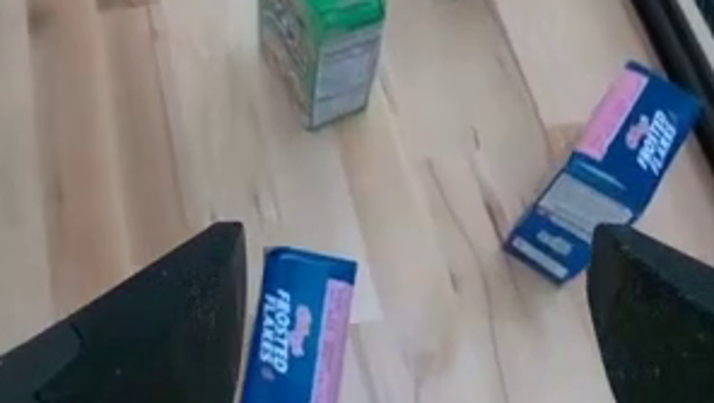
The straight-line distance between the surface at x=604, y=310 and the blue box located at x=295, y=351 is 21.9 cm.
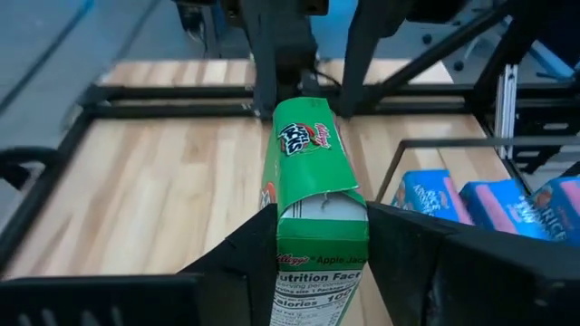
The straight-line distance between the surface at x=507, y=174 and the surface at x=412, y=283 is 52.6 cm.
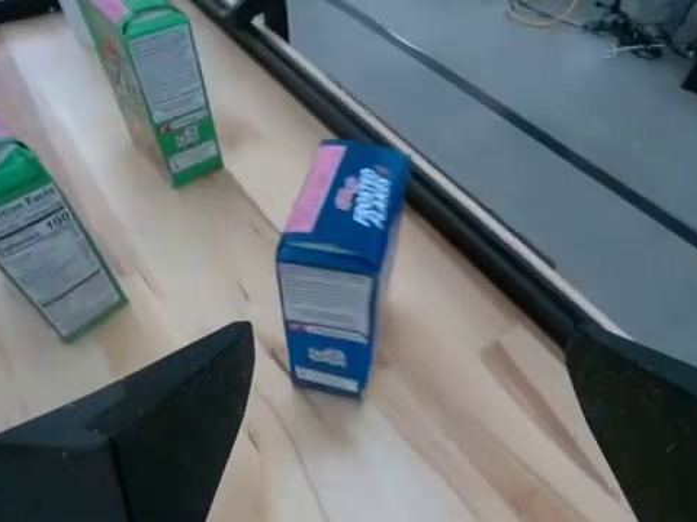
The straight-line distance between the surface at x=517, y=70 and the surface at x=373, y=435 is 240.7 cm.
